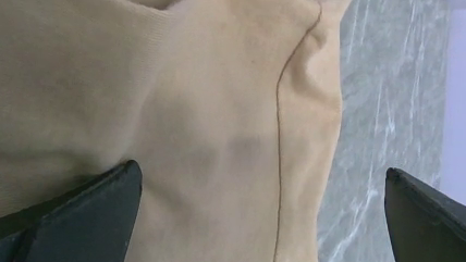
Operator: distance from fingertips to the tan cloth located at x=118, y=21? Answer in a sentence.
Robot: The gap between the jaw tips and the tan cloth located at x=118, y=21 is about 68 mm.
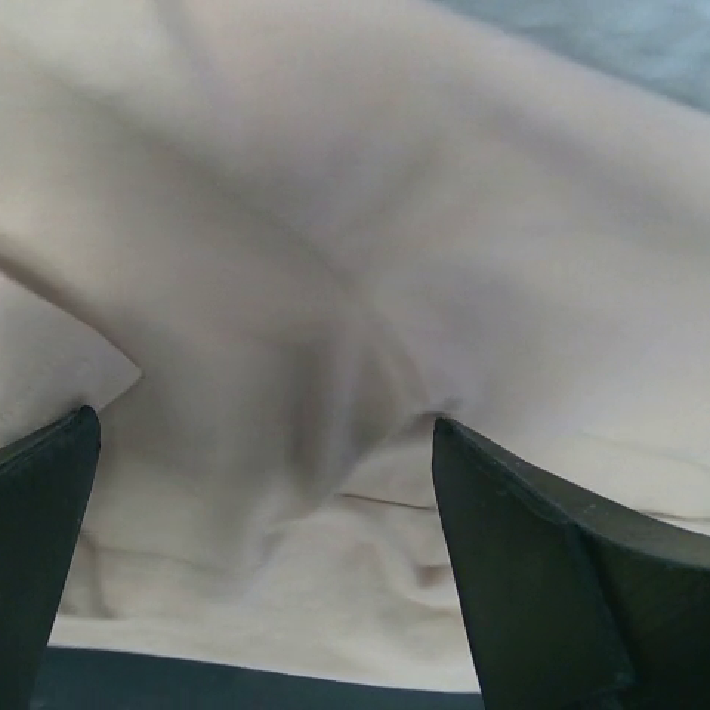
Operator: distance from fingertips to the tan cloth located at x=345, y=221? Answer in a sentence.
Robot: The gap between the jaw tips and the tan cloth located at x=345, y=221 is about 58 mm.
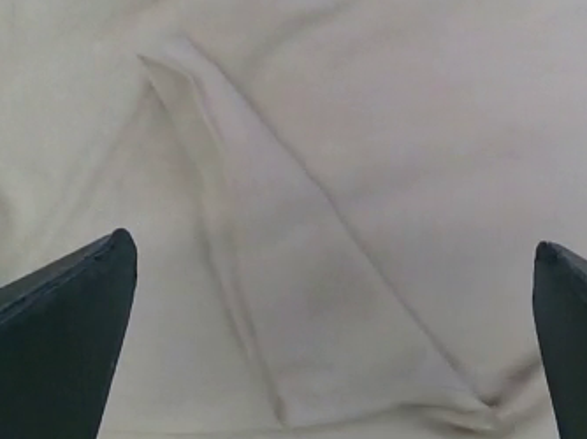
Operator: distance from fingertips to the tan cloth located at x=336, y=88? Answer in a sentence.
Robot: The gap between the jaw tips and the tan cloth located at x=336, y=88 is about 182 mm.
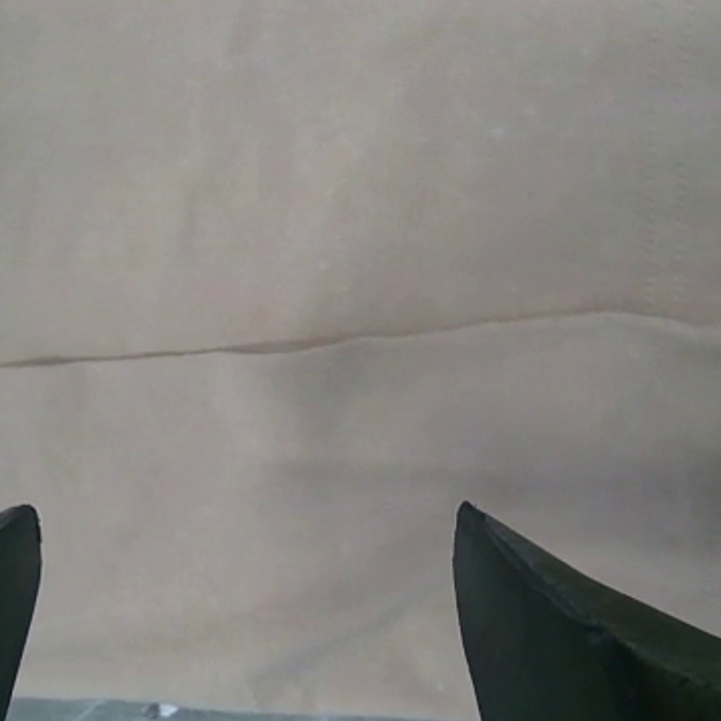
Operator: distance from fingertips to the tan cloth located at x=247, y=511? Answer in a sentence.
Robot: The gap between the jaw tips and the tan cloth located at x=247, y=511 is about 75 mm.
